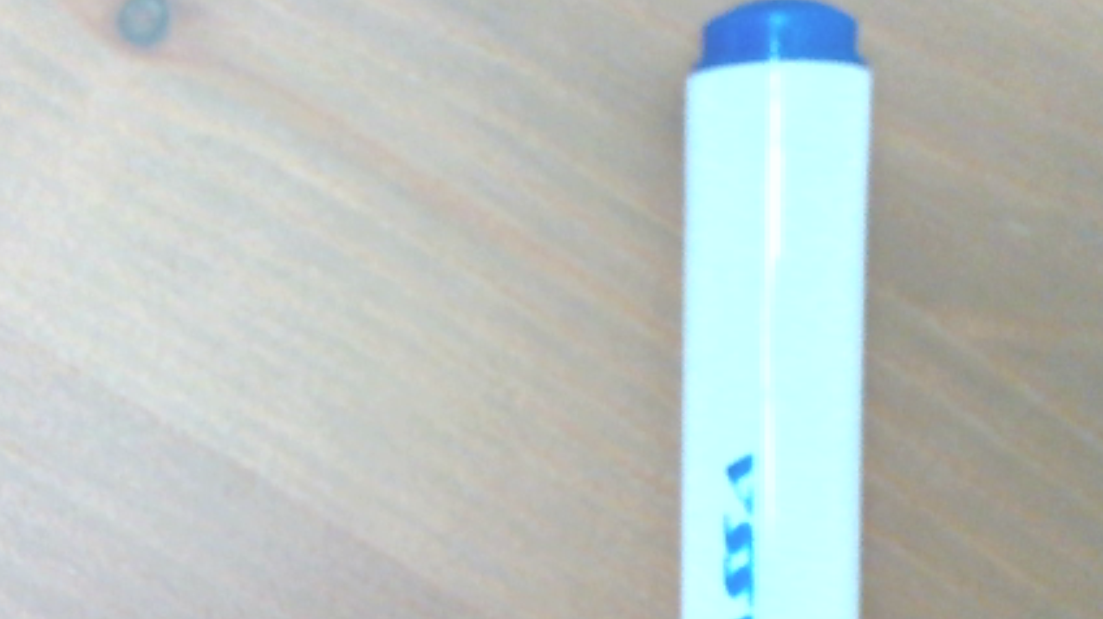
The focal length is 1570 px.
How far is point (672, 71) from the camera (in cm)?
15.0
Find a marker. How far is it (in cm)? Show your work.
Position in the image: (776, 370)
Opposite edges: (683, 498), (860, 500)
Apparent size = √((860 − 683)² + (500 − 498)²) = 177 px
Real size ≈ 1.5 cm
Depth = focal length × real size ÷ apparent size = 1570 × 1.5 ÷ 177 = 13.3 cm
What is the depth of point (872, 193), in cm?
15.0
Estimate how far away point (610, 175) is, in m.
0.150
